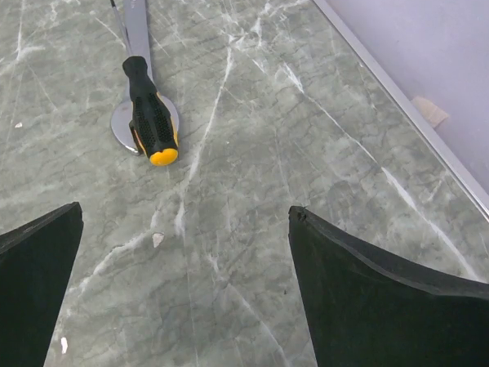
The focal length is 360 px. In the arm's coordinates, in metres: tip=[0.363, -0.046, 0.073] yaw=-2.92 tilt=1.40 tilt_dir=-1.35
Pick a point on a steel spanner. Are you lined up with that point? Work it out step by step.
Steel spanner: pixel (135, 24)
Going straight down, the gripper lands at: (190, 259)
Gap right in the picture ≈ -0.049 m
Gap up in the picture ≈ 0.198 m
Picture right, in the arm's axes = (cos(yaw), sin(yaw)) = (cos(-2.92), sin(-2.92)) = (-0.976, -0.220)
Picture up, in the arm's axes = (-sin(yaw), cos(yaw)) = (0.220, -0.976)
Move = gap right × picture right + gap up × picture up = -0.049 × (-0.976, -0.220) + 0.198 × (0.220, -0.976) = (0.091, -0.182) m
Target = tip + move = (0.363, -0.046) + (0.091, -0.182) = (0.454, -0.228) m
Length of the move = √(0.091² + (-0.182)²) = 0.203 m
Lined up (within 0.02 m)? 0.203 ≥ 0.02, so no
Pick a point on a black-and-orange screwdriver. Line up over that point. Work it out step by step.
Black-and-orange screwdriver: pixel (151, 118)
Going straight down, the gripper lands at: (190, 259)
Gap right in the picture ≈ -0.024 m
Gap up in the picture ≈ 0.080 m
Picture right, in the arm's axes = (cos(yaw), sin(yaw)) = (cos(-2.92), sin(-2.92)) = (-0.976, -0.220)
Picture up, in the arm's axes = (-sin(yaw), cos(yaw)) = (0.220, -0.976)
Move = gap right × picture right + gap up × picture up = -0.024 × (-0.976, -0.220) + 0.080 × (0.220, -0.976) = (0.041, -0.073) m
Target = tip + move = (0.363, -0.046) + (0.041, -0.073) = (0.404, -0.119) m
Length of the move = √(0.041² + (-0.073)²) = 0.084 m
Lined up to begin with (within 0.02 m)? 0.084 ≥ 0.02, so no
